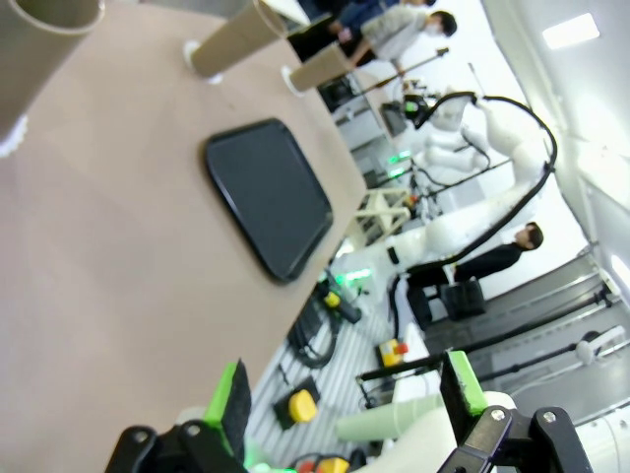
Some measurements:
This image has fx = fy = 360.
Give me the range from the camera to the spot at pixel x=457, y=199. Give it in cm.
265.1 centimeters
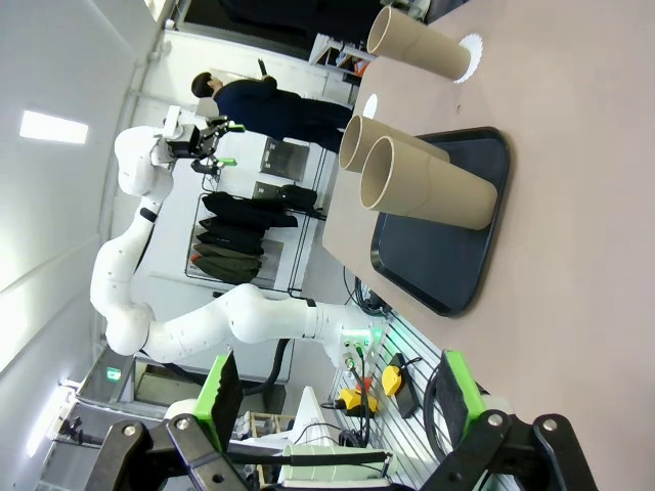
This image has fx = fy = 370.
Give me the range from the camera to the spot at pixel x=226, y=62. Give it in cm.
392.1 centimeters
